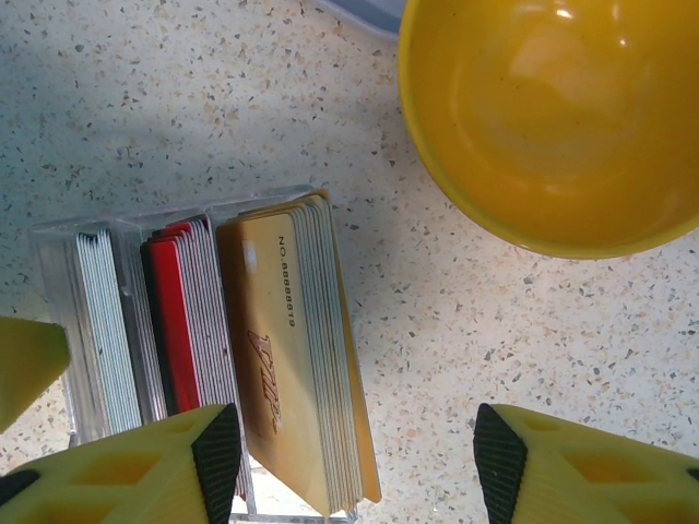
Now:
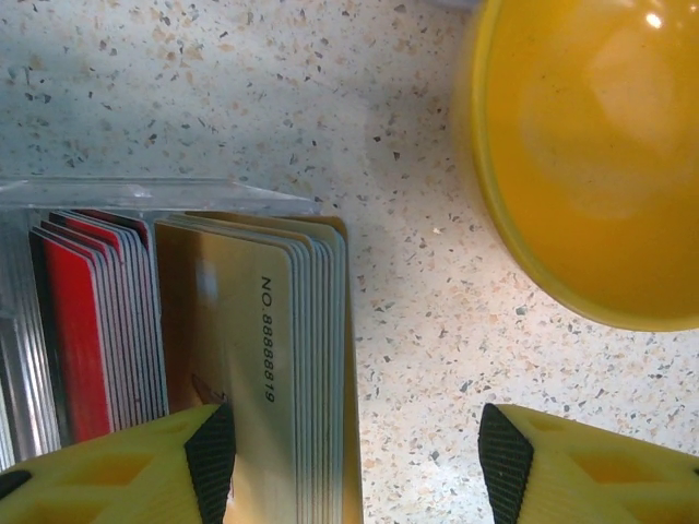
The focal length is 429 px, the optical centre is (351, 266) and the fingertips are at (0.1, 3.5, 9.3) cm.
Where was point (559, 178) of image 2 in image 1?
[534, 157]
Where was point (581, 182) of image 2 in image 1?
[554, 157]
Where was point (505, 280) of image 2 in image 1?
[507, 253]
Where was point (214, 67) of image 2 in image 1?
[247, 122]
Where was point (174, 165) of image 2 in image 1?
[226, 197]
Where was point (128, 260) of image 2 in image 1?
[196, 238]
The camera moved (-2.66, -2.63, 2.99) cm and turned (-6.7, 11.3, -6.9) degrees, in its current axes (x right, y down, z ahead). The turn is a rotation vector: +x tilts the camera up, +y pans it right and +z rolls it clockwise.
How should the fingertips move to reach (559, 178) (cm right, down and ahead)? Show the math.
Match in image 1: (534, 157)
Lens distortion: small
With the camera's turn undone = (534, 157) rotated by (6.7, -11.3, 6.9) degrees = (459, 128)
Parallax in x = 459 − 559 = -100 px
Pixels from centre = 459 − 351 = 108 px
Depth = (focal length × move right − pixels from centre × move ahead) / parallax = (429 × (-2.66) − 108 × 2.99) / (-100) = (-1141.14 − 322.92) / (-100) = -1464.06 / (-100) = 14.6 cm
Right of the camera = (x − centre x) × depth / focal length = (559 − 351) × 14.6 / 429 = 7.1 cm
Down from the camera = (y − centre y) × depth / focal length = (178 − 266) × 14.6 / 429 = -3.0 cm
Offset = (right, down, depth) − fingertips = (7.1, -3.0, 14.6) − (0.1, 3.5, 9.3) = (7.0, -6.5, 5.3) cm
Would closing now pinch that exact spot? no
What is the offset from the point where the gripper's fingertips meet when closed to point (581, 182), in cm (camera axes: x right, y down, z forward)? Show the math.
Match in image 1: (554, 157)
Lens distortion: small
With the camera's turn undone = (554, 157) rotated by (6.7, -11.3, 6.9) degrees = (477, 131)
Parallax in x = 477 − 581 = -104 px
Pixels from centre = 477 − 351 = 126 px
Depth = (focal length × move right − pixels from centre × move ahead) / parallax = (429 × (-2.66) − 126 × 2.99) / (-104) = (-1141.14 − 376.74) / (-104) = -1517.88 / (-104) = 14.6 cm
Right of the camera = (x − centre x) × depth / focal length = (581 − 351) × 14.6 / 429 = 7.8 cm
Down from the camera = (y − centre y) × depth / focal length = (182 − 266) × 14.6 / 429 = -2.9 cm
Offset = (right, down, depth) − fingertips = (7.8, -2.9, 14.6) − (0.1, 3.5, 9.3) = (7.7, -6.4, 5.3) cm
Would closing now pinch that exact spot? no
